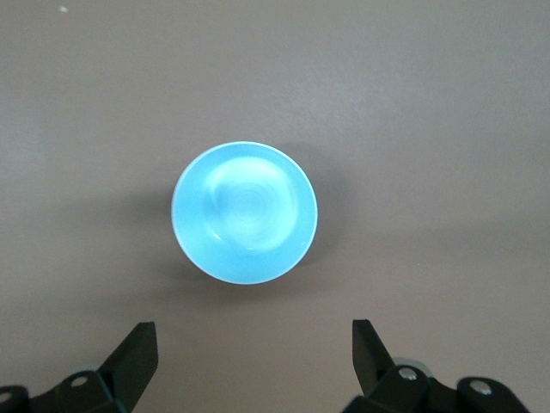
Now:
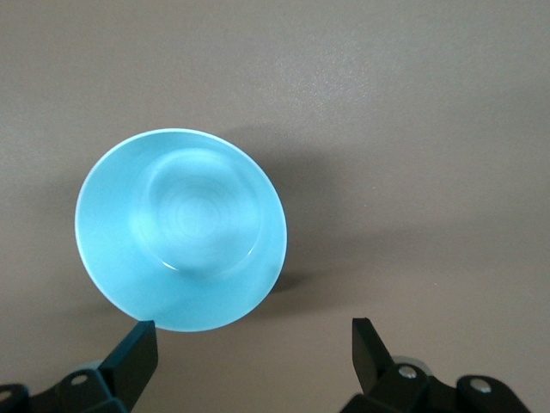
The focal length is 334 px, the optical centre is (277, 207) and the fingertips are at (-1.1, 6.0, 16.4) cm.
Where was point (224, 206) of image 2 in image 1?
[270, 202]
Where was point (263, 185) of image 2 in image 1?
[301, 186]
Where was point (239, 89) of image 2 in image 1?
[284, 116]
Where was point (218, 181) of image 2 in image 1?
[268, 184]
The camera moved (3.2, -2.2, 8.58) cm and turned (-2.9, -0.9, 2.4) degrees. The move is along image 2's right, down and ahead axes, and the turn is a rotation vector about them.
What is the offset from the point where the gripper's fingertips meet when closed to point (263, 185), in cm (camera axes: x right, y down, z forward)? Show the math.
In image 1: (301, 186)
Lens distortion: small
Corrected for the turn = (301, 186) rotated by (2.9, 0.9, -2.4) degrees = (305, 168)
Disparity in x = 305 - 263 = 42 px
Pixels from centre = 305 - 277 = 28 px
Depth = (focal length × move right - pixels from centre × move ahead) / disparity = (334 × 3.2 - 28 × 8.58) / 42 = (1068.8 - 240.24) / 42 = 828.56 / 42 = 19.7 cm
Right of the camera = (x - centre x) × depth / focal length = (263 - 277) × 19.7 / 334 = -0.8 cm
Down from the camera = (y - centre y) × depth / focal length = (185 - 207) × 19.7 / 334 = -1.3 cm
Offset = (right, down, depth) - fingertips = (-0.8, -1.3, 19.7) - (-1.1, 6.0, 16.4) = (0.3, -7.3, 3.3) cm
Between the fingers? no
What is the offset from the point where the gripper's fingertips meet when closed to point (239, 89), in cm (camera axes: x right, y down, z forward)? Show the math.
In image 1: (284, 116)
Lens distortion: small
Corrected for the turn = (284, 116) rotated by (2.9, 0.9, -2.4) degrees = (285, 97)
Disparity in x = 285 - 239 = 46 px
Pixels from centre = 285 - 277 = 8 px
Depth = (focal length × move right - pixels from centre × move ahead) / disparity = (334 × 3.2 - 8 × 8.58) / 46 = (1068.8 - 68.64) / 46 = 1000.16 / 46 = 21.7 cm
Right of the camera = (x - centre x) × depth / focal length = (239 - 277) × 21.7 / 334 = -2.5 cm
Down from the camera = (y - centre y) × depth / focal length = (89 - 207) × 21.7 / 334 = -7.7 cm
Offset = (right, down, depth) - fingertips = (-2.5, -7.7, 21.7) - (-1.1, 6.0, 16.4) = (-1.4, -13.7, 5.3) cm
Between the fingers? no
